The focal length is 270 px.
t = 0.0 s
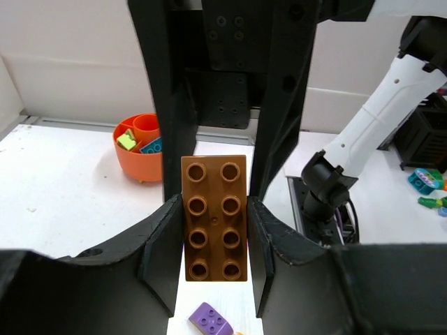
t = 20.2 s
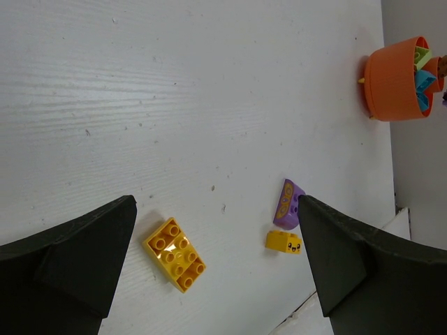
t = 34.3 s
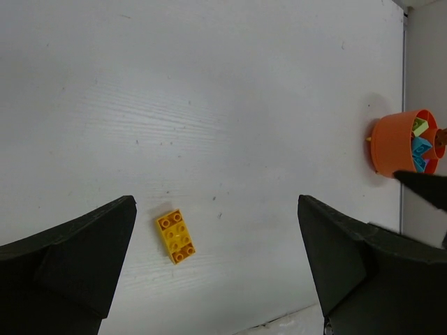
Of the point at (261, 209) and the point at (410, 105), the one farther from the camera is the point at (410, 105).
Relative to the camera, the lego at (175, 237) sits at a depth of 34 centimetres.
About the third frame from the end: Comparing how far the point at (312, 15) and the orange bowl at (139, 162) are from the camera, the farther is the orange bowl at (139, 162).
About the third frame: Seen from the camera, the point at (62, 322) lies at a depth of 9 centimetres.
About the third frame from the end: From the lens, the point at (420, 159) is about 69 centimetres away.
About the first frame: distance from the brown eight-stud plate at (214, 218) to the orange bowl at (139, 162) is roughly 44 centimetres
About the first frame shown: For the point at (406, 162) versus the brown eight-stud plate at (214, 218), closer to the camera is the brown eight-stud plate at (214, 218).
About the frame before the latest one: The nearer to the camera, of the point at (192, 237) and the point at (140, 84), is the point at (140, 84).
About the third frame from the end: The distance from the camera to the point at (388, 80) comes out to 40 centimetres.
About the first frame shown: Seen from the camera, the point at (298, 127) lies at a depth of 19 centimetres.
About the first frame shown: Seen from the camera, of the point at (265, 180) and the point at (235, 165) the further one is the point at (265, 180).
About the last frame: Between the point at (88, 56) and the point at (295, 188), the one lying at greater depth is the point at (295, 188).
